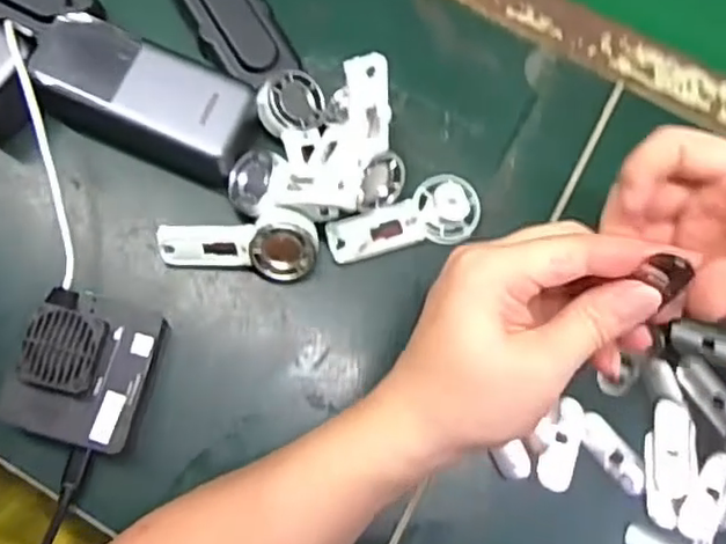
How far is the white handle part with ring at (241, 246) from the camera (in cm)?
43.8
